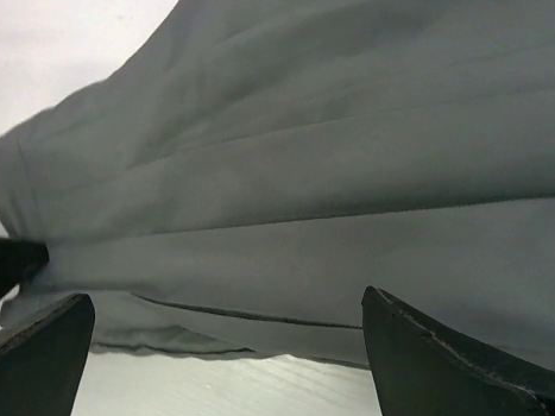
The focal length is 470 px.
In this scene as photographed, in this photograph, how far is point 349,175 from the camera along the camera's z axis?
25.2 cm

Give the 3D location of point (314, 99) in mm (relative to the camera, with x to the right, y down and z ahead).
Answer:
(20, -61, 271)

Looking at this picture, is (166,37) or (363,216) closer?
(363,216)

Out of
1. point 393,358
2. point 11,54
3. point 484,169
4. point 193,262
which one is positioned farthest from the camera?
point 11,54

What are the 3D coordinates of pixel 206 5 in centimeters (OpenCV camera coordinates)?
(-4.6, -12.9, 30.5)

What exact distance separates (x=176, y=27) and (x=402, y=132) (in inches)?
6.59

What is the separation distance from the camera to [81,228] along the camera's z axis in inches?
12.51

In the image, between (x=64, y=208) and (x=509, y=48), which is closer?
(x=509, y=48)

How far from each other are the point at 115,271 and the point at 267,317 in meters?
0.11

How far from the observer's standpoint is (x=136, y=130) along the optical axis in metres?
0.31

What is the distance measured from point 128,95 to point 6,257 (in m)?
0.14

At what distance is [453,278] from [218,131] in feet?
0.52

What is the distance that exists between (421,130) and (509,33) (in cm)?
6.2

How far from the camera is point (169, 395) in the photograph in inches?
12.09

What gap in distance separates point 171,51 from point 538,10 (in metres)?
0.21

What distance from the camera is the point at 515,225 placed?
230mm

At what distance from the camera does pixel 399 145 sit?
9.63 inches

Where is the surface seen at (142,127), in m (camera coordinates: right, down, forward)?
(-0.088, -0.052, 0.305)

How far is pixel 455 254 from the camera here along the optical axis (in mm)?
236

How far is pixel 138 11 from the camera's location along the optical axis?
332mm

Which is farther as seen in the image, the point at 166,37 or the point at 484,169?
the point at 166,37

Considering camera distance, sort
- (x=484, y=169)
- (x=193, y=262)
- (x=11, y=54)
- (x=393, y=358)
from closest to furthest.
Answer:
(x=393, y=358) → (x=484, y=169) → (x=193, y=262) → (x=11, y=54)

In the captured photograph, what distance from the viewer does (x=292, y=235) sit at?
266mm
